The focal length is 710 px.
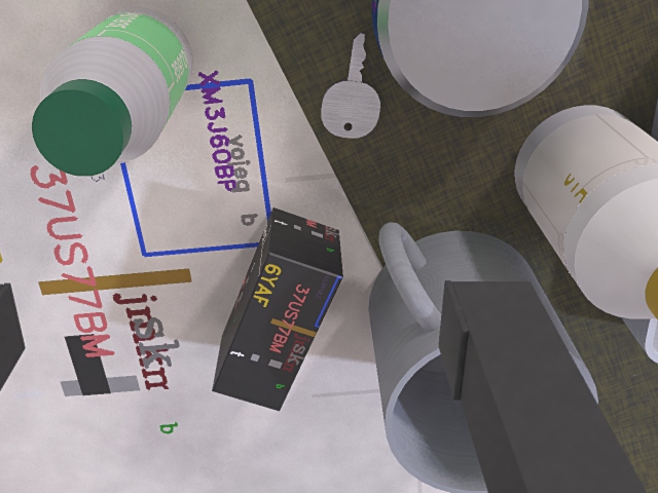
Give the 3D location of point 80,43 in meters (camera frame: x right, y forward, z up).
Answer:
(-0.088, 0.251, 0.072)

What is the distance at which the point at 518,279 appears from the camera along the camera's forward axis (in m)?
0.34

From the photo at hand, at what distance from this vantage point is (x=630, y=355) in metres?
0.41

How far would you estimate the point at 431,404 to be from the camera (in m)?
0.38

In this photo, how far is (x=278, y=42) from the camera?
1.065 feet

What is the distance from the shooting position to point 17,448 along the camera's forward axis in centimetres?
43.5

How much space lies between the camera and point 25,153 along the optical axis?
1.136ft

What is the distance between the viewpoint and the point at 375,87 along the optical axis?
13.22 inches

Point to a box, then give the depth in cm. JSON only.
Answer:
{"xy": [279, 309], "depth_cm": 33.4}

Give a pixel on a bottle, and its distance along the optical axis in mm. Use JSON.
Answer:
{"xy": [111, 91], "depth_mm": 237}

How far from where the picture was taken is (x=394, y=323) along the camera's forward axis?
1.097ft

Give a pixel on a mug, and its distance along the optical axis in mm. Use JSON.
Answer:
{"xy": [411, 343], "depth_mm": 310}

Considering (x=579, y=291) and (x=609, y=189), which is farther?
(x=579, y=291)

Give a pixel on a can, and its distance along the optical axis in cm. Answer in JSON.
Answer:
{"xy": [477, 49], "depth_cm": 29.4}

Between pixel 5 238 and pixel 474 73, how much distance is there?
0.25 meters

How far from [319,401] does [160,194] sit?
0.512 ft

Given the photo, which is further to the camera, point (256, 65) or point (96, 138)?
point (256, 65)

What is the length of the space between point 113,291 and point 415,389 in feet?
0.56

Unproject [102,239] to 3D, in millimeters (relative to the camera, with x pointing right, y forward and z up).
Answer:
(-119, 369, 3)

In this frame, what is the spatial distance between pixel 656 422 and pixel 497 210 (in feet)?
0.59

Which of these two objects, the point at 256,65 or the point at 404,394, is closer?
the point at 256,65

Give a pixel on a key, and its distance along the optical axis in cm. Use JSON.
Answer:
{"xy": [352, 100], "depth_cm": 33.5}
